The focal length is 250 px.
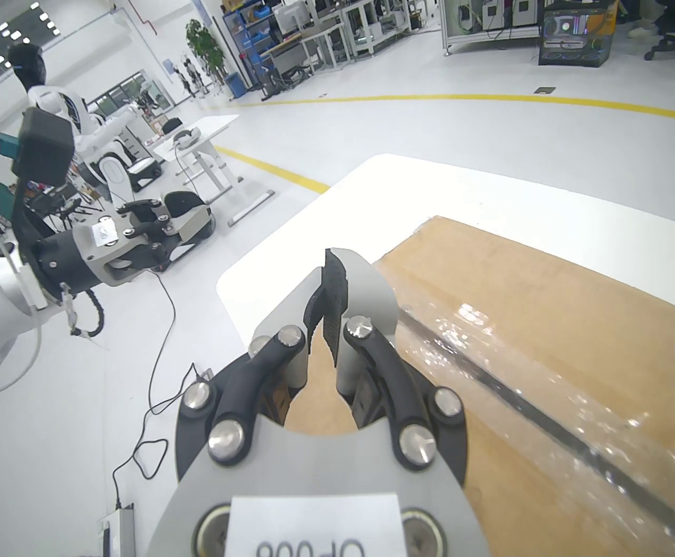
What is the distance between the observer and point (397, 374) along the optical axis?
0.071 m

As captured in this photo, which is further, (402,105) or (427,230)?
(402,105)

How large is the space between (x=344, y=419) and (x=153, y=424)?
1.423 meters

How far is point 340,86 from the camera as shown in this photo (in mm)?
3463

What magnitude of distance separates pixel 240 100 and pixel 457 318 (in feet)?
20.776

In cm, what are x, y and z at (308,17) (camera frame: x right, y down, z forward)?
(-30.9, -417.8, 393.9)

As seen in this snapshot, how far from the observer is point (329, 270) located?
115 millimetres

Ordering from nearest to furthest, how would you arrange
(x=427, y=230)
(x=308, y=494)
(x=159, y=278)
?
(x=308, y=494) < (x=427, y=230) < (x=159, y=278)

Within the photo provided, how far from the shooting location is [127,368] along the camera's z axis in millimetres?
1449

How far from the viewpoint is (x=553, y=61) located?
1818mm

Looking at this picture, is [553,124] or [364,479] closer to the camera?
[364,479]

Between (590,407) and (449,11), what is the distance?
392.6 cm

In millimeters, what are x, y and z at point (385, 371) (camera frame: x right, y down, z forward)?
(16, 29, 72)

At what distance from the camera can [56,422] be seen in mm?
1375

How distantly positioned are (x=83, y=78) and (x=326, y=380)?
7326 millimetres

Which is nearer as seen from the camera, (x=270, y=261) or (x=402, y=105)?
(x=270, y=261)

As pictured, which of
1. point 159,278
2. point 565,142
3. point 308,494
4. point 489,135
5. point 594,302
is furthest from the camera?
point 159,278

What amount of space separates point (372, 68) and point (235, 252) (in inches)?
138.10

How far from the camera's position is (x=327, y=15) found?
3706mm

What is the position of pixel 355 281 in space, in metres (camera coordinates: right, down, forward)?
(0.011, 0.005, 0.100)

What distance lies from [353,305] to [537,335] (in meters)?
0.145

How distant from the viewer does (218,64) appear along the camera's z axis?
4.834 metres

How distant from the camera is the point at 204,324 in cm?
145.2
